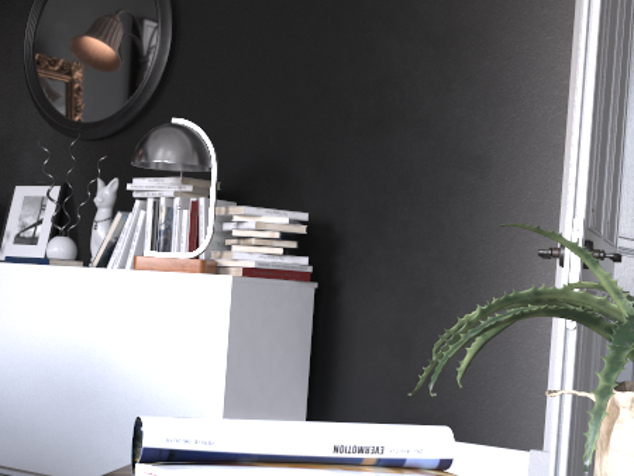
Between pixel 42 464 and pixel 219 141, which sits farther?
pixel 219 141

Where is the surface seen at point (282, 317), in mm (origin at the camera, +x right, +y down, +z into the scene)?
(-132, 302, 4735)

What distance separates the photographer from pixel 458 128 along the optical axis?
476cm

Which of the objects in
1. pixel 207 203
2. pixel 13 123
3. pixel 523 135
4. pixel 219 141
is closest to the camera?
pixel 523 135

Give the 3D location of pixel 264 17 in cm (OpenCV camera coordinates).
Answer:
(-22, -92, 528)

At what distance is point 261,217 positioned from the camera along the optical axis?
477 centimetres

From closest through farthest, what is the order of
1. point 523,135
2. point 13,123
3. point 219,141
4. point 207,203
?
point 523,135 → point 207,203 → point 219,141 → point 13,123

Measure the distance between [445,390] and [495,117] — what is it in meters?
1.02

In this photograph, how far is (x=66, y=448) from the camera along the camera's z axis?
190 inches

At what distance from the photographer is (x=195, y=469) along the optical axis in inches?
42.1

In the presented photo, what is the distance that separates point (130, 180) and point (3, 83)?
99 centimetres

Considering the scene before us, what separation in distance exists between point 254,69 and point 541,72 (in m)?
1.27

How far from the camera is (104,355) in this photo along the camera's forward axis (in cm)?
475

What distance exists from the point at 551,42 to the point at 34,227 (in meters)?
2.57

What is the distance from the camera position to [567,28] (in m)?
4.56

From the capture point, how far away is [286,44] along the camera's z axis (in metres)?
5.20

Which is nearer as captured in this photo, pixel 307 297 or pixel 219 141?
pixel 307 297

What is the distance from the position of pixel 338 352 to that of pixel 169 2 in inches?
68.9

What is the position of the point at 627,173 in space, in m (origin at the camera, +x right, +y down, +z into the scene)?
(1.13, -0.23, 4.70)

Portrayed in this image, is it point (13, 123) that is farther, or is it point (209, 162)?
point (13, 123)

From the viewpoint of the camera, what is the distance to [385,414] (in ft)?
15.8

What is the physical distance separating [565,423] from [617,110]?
1292mm

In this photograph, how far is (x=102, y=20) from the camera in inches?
226
